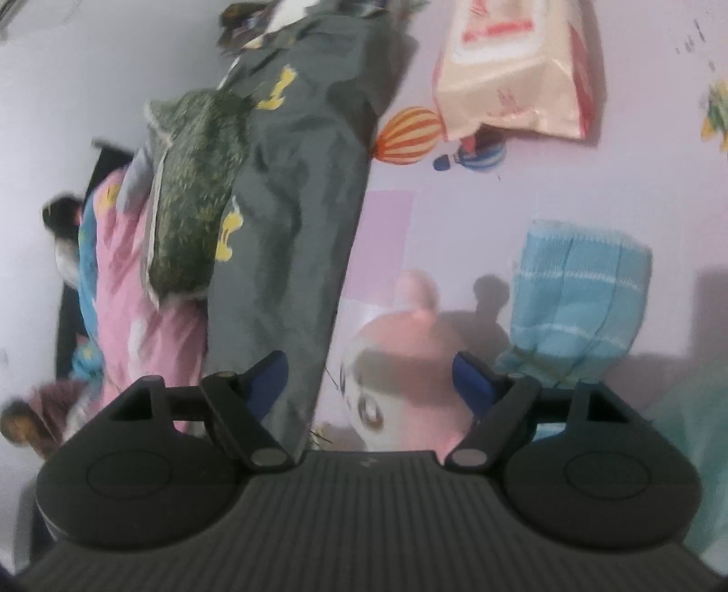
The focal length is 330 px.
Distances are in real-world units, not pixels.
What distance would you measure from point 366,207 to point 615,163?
0.208 meters

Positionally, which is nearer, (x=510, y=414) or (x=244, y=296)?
(x=510, y=414)

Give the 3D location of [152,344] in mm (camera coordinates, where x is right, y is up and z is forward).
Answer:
(-301, -95, 395)

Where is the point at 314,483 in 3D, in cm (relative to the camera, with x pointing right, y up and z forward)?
(-0.9, -3.5, 4.9)

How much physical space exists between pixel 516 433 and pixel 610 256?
0.395ft

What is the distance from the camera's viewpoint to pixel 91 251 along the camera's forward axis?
83.1cm

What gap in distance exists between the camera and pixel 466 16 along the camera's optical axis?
0.677ft

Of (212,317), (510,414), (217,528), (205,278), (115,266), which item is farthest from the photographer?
(115,266)

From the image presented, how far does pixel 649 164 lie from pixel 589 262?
0.313 ft

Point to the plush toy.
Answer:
(410, 360)

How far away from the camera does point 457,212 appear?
0.245 metres

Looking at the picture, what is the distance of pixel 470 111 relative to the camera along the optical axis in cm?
21.3

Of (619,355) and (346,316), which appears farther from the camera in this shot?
(346,316)

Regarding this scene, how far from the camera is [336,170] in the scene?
0.975 ft

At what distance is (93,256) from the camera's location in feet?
2.726

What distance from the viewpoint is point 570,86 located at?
15.7 centimetres

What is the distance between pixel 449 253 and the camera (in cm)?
24.2

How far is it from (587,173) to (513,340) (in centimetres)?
12.2

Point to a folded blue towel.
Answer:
(578, 296)
